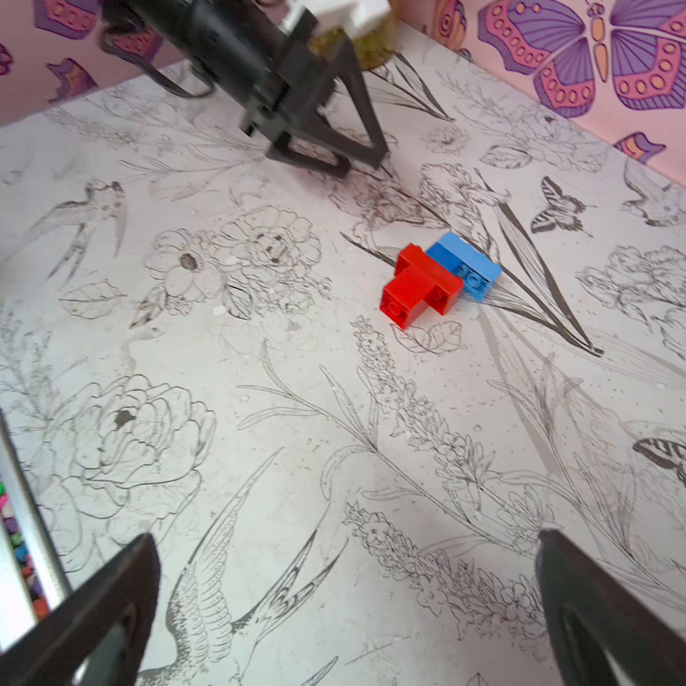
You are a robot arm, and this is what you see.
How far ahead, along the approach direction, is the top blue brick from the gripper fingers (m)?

Approx. 0.291 m

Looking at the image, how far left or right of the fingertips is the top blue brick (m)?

0.100 m right

